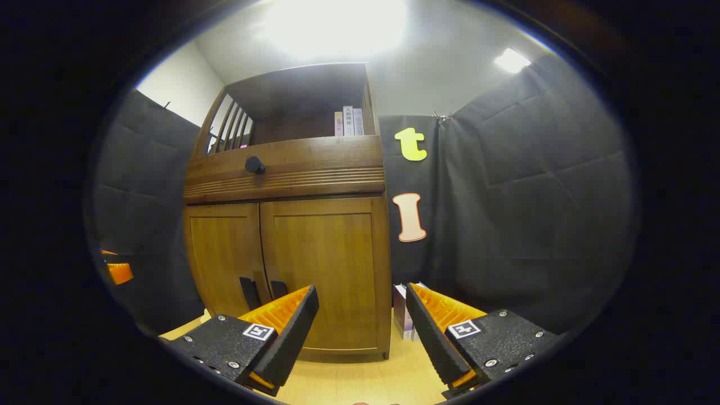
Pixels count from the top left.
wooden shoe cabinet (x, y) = (286,225)
